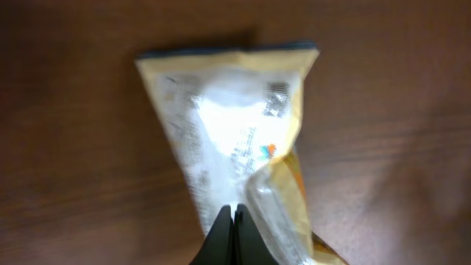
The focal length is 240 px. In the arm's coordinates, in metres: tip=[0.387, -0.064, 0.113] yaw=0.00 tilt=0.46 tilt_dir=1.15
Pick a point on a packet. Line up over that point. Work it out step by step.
Packet: at (224, 92)
Going straight down, the gripper lands at: (214, 178)
Offset right in the image ≈ 0.006 m
Offset up in the image ≈ 0.058 m
Image right, in the arm's axes = (cos(yaw), sin(yaw)) = (cos(0.00), sin(0.00)) = (1.000, 0.000)
Image up, in the arm's axes = (-sin(yaw), cos(yaw)) = (0.000, 1.000)
Move = offset right × image right + offset up × image up = 0.006 × (1.000, 0.000) + 0.058 × (0.000, 1.000) = (0.006, 0.058) m
Target = tip + move = (0.387, -0.064) + (0.006, 0.058) = (0.393, -0.006) m
Distance to move = √(0.006² + 0.058²) = 0.058 m
Lined up before moving (within 0.02 m)? 0.058 ≥ 0.02, so no
